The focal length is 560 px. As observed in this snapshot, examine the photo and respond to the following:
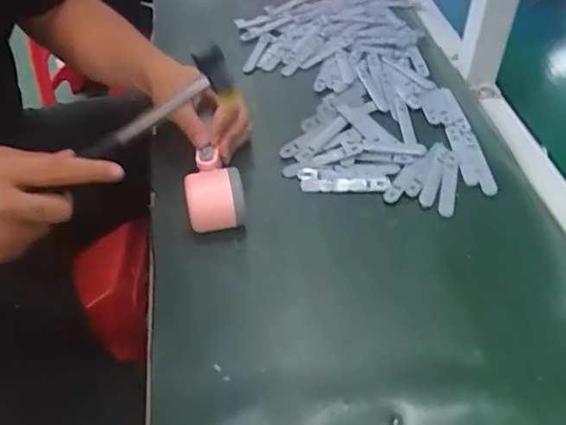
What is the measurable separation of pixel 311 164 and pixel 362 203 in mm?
79

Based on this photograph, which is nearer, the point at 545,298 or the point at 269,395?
the point at 269,395

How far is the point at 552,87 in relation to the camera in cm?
104.1

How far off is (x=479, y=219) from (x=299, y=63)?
338 mm

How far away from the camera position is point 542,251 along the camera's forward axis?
1.738 ft

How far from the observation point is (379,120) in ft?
2.207

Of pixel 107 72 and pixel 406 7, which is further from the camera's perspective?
pixel 406 7

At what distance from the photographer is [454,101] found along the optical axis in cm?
69.7

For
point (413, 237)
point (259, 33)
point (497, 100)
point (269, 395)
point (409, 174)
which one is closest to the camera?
point (269, 395)

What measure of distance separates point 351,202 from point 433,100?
20.8 centimetres

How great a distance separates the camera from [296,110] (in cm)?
69.0

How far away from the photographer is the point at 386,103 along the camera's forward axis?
2.273 ft

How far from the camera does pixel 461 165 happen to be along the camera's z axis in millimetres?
619

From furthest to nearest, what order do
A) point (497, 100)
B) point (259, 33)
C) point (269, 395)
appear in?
point (259, 33) > point (497, 100) > point (269, 395)

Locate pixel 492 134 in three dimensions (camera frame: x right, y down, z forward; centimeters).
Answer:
(24.8, -9.3, 65.6)

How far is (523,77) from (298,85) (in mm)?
509

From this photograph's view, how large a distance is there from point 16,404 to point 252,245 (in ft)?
0.980

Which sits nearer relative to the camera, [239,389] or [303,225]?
[239,389]

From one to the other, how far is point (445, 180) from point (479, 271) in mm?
121

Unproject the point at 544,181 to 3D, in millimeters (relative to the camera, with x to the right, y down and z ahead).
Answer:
(283, -33, 601)

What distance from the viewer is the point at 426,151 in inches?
25.06

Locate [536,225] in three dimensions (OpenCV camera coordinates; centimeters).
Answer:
(25.3, 1.2, 55.3)

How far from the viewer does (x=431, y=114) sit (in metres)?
0.671
